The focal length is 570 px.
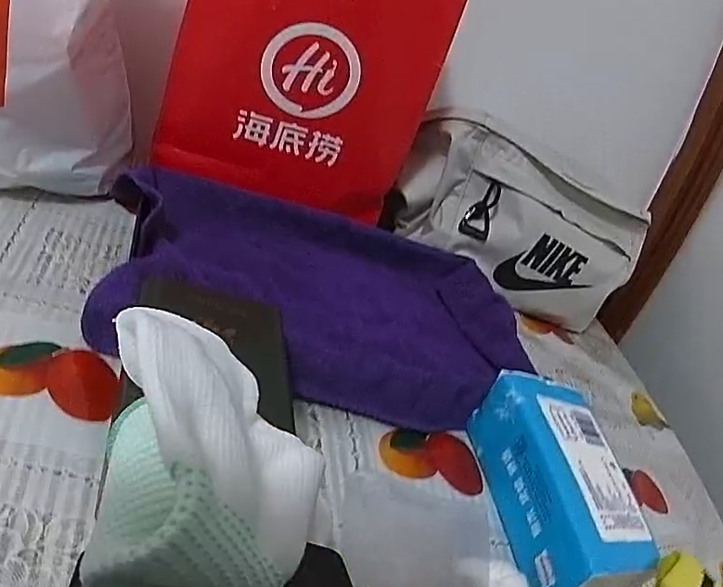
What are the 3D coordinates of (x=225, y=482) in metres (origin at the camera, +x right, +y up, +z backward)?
(-0.020, -0.028, -0.080)

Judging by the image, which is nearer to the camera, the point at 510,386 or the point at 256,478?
the point at 256,478

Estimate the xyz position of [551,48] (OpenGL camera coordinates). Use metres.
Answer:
(0.250, 0.299, -0.635)

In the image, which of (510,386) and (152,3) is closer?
(510,386)

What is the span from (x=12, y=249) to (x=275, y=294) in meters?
0.195

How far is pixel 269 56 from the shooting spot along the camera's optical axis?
44.3cm

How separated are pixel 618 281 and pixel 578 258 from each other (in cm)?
9.0

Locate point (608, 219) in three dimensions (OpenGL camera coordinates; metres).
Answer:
(0.303, 0.093, -0.643)

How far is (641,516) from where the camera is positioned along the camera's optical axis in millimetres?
325

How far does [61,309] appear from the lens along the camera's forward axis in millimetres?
316

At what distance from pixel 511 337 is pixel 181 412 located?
0.447 meters

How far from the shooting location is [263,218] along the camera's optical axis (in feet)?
1.624

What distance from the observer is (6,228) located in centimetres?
35.6

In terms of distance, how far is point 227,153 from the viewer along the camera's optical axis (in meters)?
0.483

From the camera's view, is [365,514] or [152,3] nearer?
[365,514]

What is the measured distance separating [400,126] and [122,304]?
12.33 inches

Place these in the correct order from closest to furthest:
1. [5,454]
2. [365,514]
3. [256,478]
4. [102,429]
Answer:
[256,478] < [5,454] < [102,429] < [365,514]

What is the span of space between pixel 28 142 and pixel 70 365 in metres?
0.193

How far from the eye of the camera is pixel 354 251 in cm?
53.8

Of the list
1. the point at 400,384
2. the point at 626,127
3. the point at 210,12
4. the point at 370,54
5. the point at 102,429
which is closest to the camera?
the point at 102,429

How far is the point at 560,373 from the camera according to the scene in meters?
0.571

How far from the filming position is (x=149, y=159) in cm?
47.5

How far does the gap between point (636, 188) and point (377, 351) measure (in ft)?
1.929
